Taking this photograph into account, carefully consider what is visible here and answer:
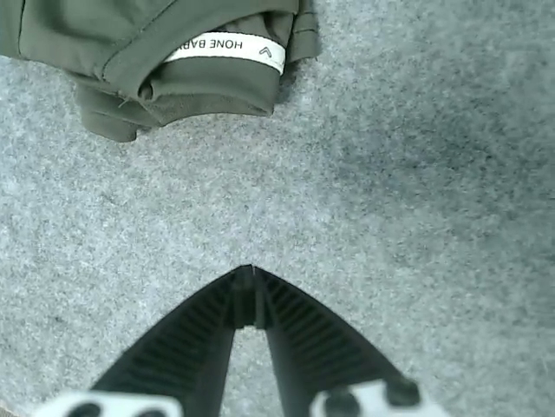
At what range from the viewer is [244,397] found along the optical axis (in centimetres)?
22.3

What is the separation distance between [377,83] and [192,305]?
0.430 ft

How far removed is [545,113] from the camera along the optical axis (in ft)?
0.57

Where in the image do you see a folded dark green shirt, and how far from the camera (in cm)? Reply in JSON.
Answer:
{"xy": [174, 52], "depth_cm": 15.3}

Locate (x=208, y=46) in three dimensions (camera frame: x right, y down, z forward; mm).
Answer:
(-26, -63, 153)

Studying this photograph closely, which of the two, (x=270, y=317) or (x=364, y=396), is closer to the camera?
(x=364, y=396)

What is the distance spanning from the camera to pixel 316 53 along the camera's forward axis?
0.591ft

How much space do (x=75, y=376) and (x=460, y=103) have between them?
0.841 ft

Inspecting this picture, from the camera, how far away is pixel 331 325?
0.10 meters

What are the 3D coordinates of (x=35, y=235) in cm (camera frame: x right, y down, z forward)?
(-13.3, 1.5, 21.8)

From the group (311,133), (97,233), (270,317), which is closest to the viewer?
(270,317)

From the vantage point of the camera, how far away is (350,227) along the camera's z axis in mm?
196

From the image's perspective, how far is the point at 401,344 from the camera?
0.20 m

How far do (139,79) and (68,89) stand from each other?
74mm

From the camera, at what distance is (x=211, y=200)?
20.2cm

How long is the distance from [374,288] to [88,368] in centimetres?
17.2

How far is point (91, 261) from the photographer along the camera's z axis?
8.55 inches

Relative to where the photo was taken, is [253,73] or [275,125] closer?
[253,73]
